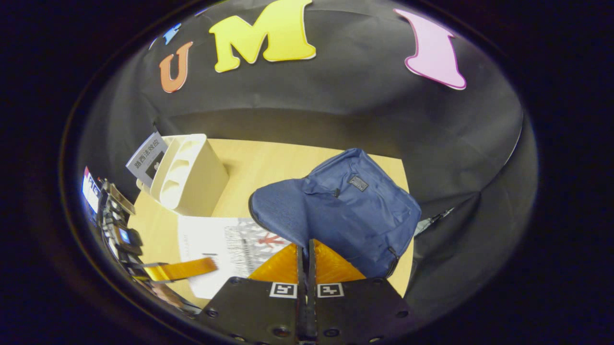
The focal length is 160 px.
### From the schoolbag seen at (x=350, y=211), how far is the bookshelf seen at (x=189, y=175)? Use centimeters. No need to be exact. Leave out the unit.
36

### How much larger is the depth of the surface at (x=294, y=104) than that of the bookshelf seen at (x=189, y=175)? Use centimeters. No need to be exact. Leave out the unit.
9

### which one closer to camera, the surface at (x=197, y=101) or the surface at (x=377, y=217)?
surface at (x=377, y=217)

### Camera distance of the schoolbag seen at (x=350, y=211)? Use centimeters. No need to be exact. Leave out the unit.
32

### dist the surface at (x=278, y=169) to the surface at (x=376, y=155)? Use centimeters. No need to be exact. Leave out the unit.
31

